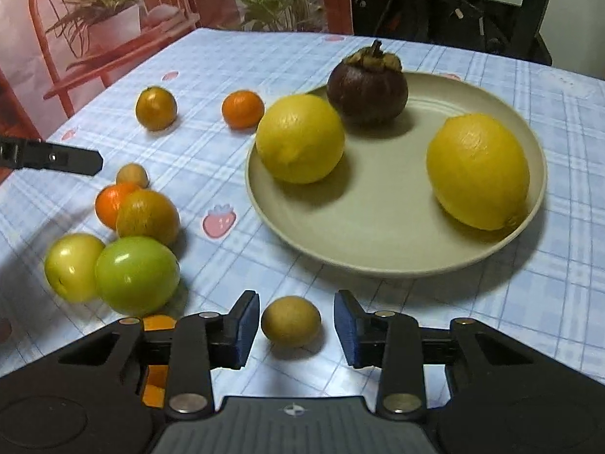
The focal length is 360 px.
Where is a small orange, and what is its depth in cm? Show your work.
Location: (241, 108)
Opposite edges: (221, 112), (264, 106)
Span in the image = sqrt((264 - 221)^2 + (112 - 106)^2) = 43 px
True span: about 3.7 cm
Distance from the camera = focal length * true span / span in the image = 360 * 3.7 / 43 = 31.0 cm
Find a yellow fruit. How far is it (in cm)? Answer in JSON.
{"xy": [477, 163], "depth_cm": 15.9}
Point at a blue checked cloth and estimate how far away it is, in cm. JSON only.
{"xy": [571, 288], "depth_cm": 15.2}
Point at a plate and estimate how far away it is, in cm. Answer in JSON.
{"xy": [374, 218], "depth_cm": 21.3}
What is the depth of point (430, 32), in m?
0.999
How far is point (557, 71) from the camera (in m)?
0.299
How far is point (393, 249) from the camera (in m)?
0.193
